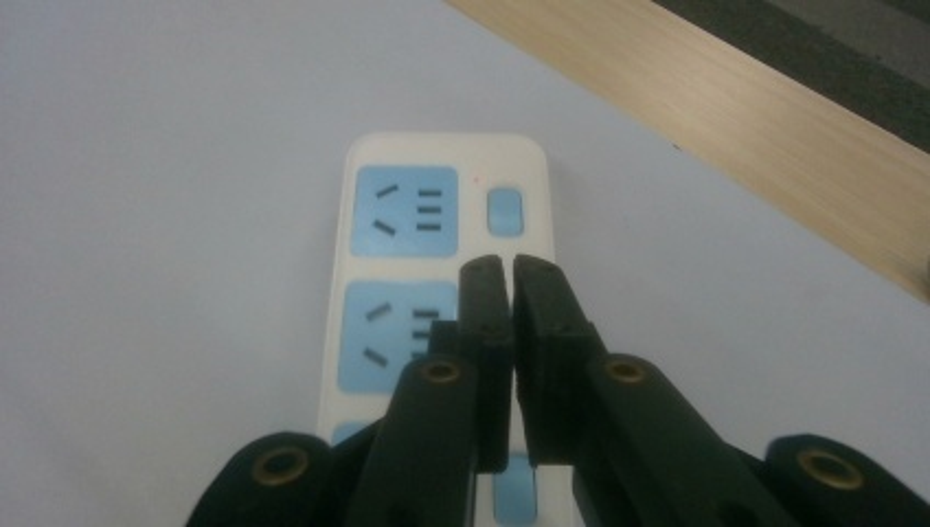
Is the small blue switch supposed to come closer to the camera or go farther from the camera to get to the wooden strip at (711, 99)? farther
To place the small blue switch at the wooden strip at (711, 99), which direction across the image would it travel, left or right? right
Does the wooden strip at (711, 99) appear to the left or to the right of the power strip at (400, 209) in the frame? right
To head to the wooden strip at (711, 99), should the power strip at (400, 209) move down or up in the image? up
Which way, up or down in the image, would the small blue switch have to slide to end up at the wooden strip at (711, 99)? up
